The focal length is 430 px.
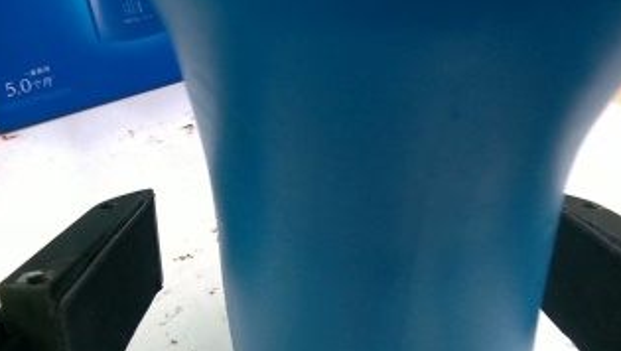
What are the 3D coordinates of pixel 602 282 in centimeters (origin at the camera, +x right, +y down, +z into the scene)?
(5.1, 1.9, 7.5)

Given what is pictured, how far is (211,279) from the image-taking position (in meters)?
0.188

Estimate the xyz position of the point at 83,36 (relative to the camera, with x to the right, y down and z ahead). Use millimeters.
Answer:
(-168, -103, 313)

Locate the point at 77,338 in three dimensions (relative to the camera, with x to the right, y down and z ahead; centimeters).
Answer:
(-3.6, 2.5, 6.4)

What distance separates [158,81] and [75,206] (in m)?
0.161

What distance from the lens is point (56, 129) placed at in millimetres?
315

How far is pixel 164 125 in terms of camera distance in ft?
1.016

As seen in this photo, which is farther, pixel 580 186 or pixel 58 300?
pixel 580 186

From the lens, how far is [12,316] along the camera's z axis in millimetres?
60

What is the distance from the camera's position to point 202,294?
0.180m

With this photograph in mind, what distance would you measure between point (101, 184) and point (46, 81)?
0.120m

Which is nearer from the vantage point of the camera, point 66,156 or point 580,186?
point 580,186

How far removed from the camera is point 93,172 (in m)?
0.263

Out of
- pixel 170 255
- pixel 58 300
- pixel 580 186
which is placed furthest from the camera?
pixel 580 186

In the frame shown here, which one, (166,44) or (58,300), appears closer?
(58,300)

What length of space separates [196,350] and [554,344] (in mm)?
133

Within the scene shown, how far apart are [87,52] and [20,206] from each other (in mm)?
138

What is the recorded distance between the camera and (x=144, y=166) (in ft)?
0.868

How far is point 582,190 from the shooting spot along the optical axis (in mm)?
228

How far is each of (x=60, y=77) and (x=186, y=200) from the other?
169mm

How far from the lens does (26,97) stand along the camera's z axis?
0.309 m

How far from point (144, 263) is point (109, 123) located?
261mm

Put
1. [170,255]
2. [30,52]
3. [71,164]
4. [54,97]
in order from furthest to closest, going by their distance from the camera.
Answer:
1. [54,97]
2. [30,52]
3. [71,164]
4. [170,255]
